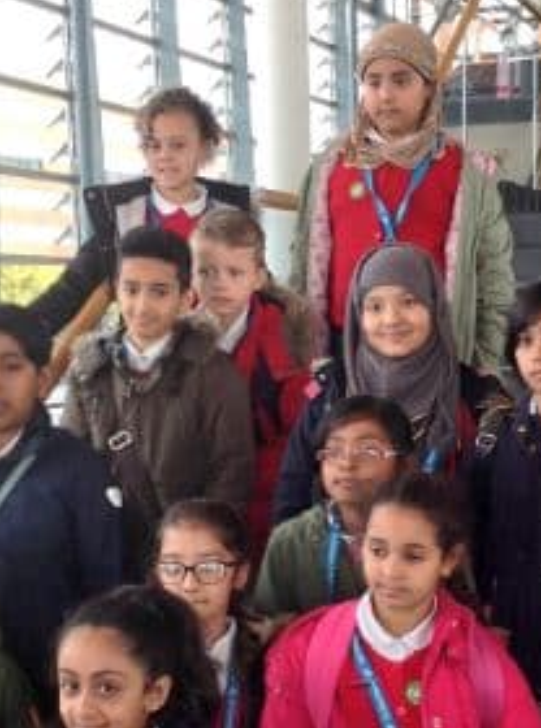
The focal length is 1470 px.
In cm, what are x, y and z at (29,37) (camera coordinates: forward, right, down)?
(1272, -198, -267)

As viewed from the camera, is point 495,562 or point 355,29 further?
point 355,29

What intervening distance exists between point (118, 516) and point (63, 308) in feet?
3.51

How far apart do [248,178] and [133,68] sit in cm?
379

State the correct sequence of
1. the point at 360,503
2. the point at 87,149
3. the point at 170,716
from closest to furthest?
1. the point at 170,716
2. the point at 360,503
3. the point at 87,149

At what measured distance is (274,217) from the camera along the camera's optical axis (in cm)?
797

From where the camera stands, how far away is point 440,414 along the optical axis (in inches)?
116

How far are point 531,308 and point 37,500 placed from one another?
1002 mm

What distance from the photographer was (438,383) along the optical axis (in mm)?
2929

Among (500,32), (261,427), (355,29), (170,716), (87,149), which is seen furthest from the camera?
(355,29)

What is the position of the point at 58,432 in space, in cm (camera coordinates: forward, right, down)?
(280, -40, 13)

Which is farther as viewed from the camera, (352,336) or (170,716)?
(352,336)

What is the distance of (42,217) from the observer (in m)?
13.0

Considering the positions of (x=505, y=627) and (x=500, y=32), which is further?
(x=500, y=32)

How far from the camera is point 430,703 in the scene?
7.53ft

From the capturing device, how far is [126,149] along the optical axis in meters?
14.8

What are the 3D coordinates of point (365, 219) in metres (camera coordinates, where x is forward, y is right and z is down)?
(3.51, 0.22, -0.33)

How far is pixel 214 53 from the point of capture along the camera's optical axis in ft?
52.1

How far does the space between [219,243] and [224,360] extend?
0.38 metres

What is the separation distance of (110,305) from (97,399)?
84 cm

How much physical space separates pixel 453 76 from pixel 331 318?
472 cm

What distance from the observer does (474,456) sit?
2.93 metres

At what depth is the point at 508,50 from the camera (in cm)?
810
